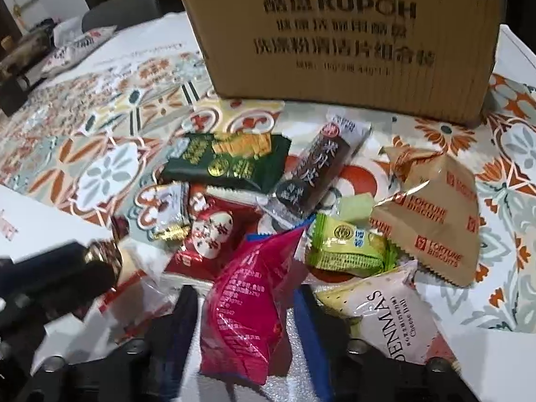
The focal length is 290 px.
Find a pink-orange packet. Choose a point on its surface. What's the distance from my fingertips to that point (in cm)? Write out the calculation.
Where the fingertips would meet: at (247, 293), depth ≈ 12.9 cm
Pink-orange packet: at (242, 328), depth ≈ 9.7 cm
Forward = object depth - fingertip depth = 9.7 - 12.9 = -3.2 cm
Right of the fingertips ≈ -0.2 cm
Down from the fingertips ≈ 0.4 cm
Straight-line distance = √(forward² + right² + down²) = √((-3.2)² + (-0.2)² + 0.4²) = 3.2 cm
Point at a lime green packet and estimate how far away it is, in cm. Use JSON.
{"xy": [341, 246], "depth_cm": 13.1}
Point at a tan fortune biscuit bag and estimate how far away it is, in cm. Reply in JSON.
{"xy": [432, 218], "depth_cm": 11.1}
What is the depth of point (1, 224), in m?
0.255
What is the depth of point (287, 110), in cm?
22.6
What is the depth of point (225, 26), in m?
0.185
